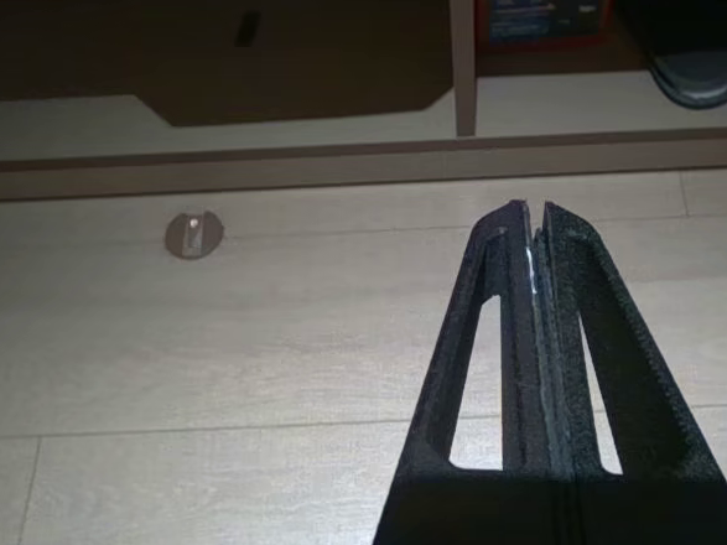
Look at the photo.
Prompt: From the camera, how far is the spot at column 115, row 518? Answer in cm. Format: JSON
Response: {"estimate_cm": 72.4}

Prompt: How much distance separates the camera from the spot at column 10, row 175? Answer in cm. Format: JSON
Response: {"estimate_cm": 84.4}

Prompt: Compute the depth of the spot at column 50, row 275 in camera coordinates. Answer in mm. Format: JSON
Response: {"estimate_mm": 846}

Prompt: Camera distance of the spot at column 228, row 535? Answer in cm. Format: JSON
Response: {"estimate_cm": 70.1}

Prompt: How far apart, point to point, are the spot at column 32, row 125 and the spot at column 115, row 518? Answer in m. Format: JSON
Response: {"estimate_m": 0.394}

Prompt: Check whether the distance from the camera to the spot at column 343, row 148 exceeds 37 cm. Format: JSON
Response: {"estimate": true}

